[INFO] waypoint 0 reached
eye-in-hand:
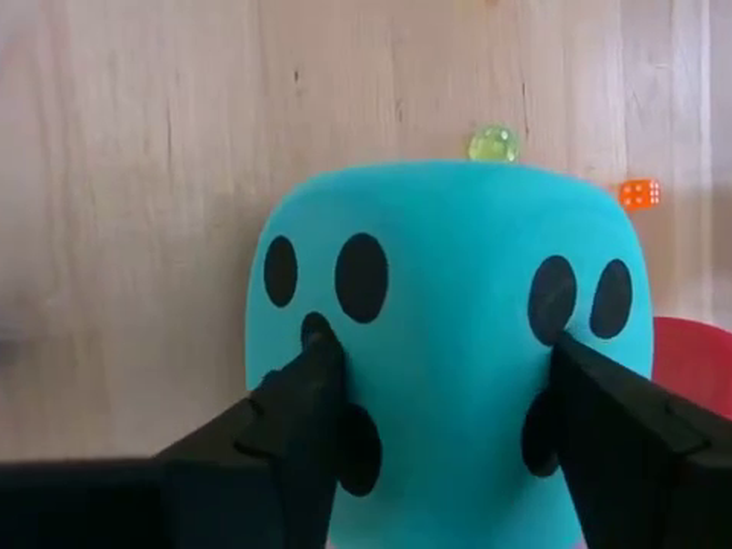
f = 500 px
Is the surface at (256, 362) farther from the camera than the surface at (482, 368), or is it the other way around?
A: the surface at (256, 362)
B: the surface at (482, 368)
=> A
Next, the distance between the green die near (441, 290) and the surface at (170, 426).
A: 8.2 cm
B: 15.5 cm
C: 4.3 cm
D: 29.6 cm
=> A
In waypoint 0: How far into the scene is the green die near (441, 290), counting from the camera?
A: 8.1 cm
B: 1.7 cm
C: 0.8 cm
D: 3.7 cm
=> A
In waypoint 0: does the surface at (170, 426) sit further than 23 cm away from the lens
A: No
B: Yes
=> A
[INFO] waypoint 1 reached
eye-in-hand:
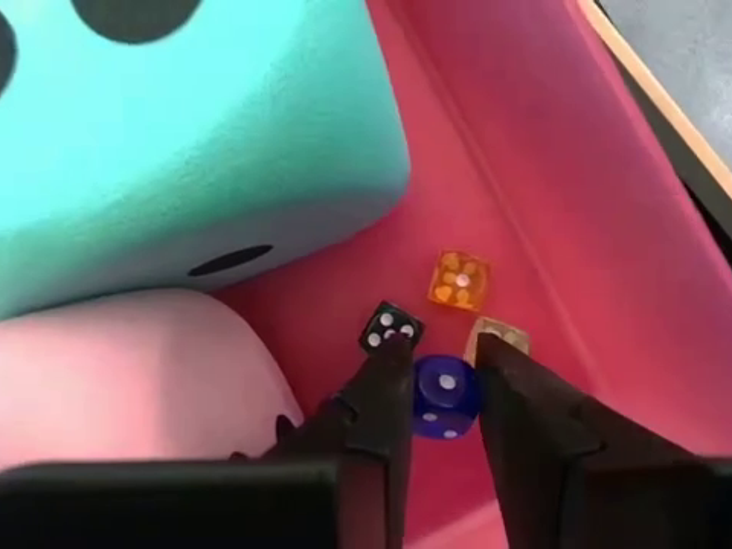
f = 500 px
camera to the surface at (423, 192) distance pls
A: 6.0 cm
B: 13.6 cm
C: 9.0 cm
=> B
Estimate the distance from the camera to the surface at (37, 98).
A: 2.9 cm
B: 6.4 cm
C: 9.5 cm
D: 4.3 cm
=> B
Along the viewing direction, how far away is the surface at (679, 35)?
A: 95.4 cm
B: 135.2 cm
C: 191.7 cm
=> A
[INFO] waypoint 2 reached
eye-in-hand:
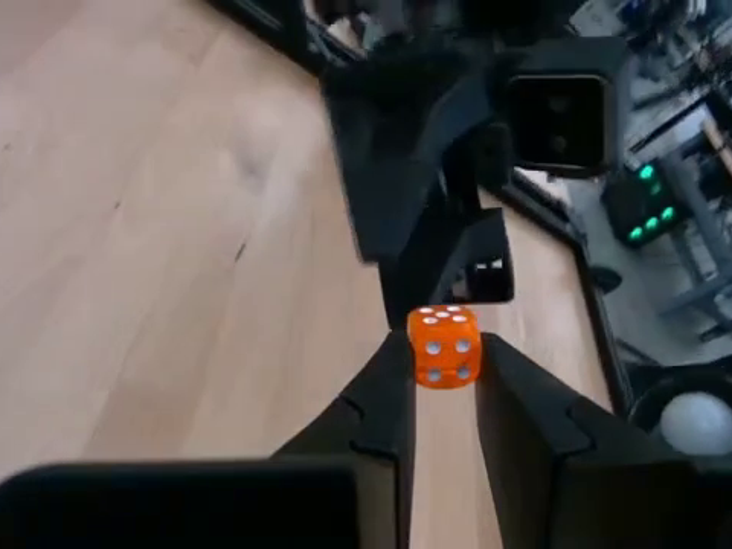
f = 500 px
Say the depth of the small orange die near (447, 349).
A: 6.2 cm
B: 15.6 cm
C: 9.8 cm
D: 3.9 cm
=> C
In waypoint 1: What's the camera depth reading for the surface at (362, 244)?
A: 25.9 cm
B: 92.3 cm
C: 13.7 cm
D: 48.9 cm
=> C
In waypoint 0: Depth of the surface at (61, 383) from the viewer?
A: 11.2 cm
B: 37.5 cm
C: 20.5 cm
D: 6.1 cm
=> A
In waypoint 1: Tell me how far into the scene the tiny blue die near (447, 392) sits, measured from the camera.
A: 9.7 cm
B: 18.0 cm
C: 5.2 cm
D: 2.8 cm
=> A
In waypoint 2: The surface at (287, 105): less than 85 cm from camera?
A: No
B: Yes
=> B
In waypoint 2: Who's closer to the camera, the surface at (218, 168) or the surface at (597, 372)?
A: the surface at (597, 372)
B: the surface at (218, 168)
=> B
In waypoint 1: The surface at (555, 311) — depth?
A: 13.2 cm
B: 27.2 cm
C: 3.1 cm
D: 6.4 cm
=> A
